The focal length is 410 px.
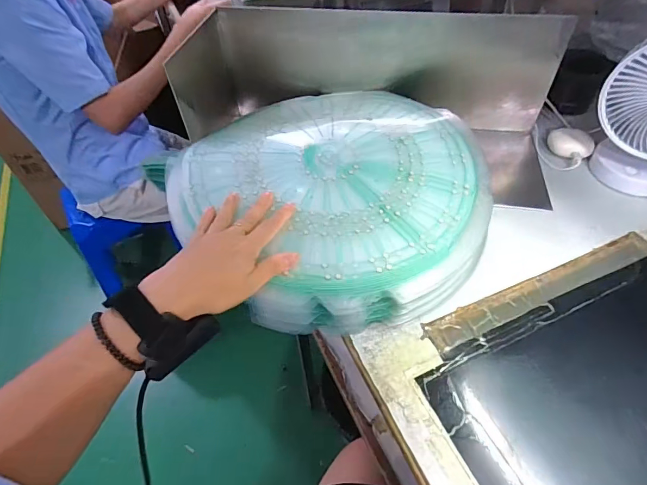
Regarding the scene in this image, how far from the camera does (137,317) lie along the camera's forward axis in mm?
311

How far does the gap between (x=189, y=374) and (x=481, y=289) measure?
0.930 metres

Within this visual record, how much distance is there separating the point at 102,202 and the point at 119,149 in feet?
0.453

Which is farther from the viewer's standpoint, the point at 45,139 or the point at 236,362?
the point at 236,362

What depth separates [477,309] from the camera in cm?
43.3

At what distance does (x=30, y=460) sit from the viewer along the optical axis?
0.273m

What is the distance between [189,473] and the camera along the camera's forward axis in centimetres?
107.2

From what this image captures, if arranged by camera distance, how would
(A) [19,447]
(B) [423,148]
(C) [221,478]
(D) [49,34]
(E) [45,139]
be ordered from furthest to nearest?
(C) [221,478], (E) [45,139], (D) [49,34], (B) [423,148], (A) [19,447]

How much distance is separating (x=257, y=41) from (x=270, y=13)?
0.041 m

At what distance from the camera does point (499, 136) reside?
2.072 ft

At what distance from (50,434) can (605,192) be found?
652mm

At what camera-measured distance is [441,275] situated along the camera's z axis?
410 millimetres

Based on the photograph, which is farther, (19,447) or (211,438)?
(211,438)

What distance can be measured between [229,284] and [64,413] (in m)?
0.147

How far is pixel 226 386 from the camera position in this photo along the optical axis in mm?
1171

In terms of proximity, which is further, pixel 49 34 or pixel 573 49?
pixel 49 34

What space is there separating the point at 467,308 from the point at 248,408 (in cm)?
91.6

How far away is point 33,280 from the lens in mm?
1757

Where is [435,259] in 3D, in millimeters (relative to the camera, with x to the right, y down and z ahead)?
(112, 17, 408)

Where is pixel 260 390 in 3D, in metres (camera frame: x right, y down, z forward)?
(-0.183, 0.430, 1.191)

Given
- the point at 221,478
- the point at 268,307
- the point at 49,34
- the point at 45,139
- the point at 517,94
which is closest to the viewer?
the point at 268,307

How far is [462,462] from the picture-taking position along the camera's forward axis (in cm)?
33.7

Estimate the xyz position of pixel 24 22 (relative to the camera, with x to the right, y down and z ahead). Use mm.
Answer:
(-531, -390, 727)
